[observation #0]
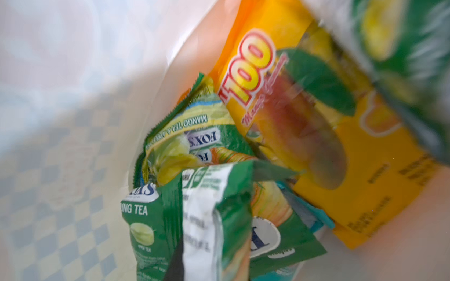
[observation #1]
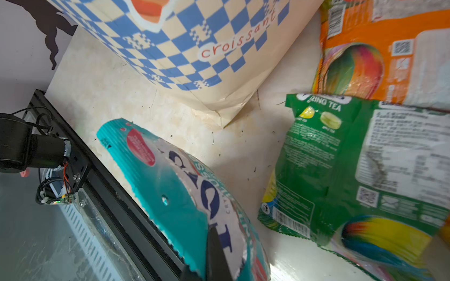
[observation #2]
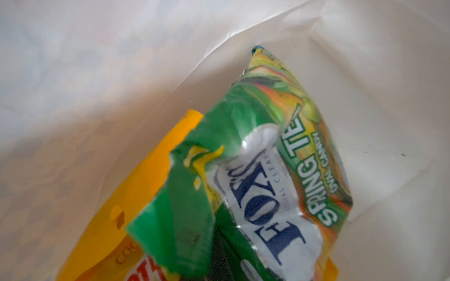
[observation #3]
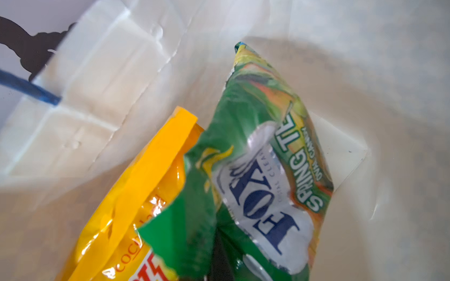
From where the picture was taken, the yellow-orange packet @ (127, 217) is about 3.5 in away.
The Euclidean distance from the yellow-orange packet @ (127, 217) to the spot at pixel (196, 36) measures 4.2 in.
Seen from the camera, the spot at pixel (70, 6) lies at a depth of 15.0 in.
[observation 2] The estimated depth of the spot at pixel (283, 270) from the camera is 3.0 in.
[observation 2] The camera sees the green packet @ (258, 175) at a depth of 3.4 in.
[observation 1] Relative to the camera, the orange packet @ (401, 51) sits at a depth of 6.5 in.
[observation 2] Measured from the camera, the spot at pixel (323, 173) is 4.2 in away.
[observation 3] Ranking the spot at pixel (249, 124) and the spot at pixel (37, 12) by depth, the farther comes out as the spot at pixel (37, 12).
